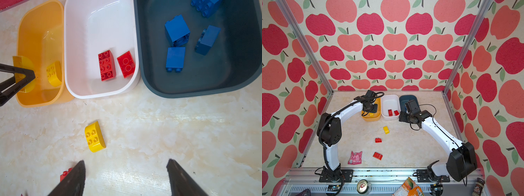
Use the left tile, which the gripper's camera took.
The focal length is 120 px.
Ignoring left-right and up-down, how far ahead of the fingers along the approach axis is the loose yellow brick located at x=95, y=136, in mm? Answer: Roughly 144 mm.
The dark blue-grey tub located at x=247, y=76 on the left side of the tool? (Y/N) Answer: N.
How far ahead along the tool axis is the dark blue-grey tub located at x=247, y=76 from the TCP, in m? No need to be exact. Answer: Roughly 0.09 m.
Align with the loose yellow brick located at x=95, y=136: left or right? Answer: Left.
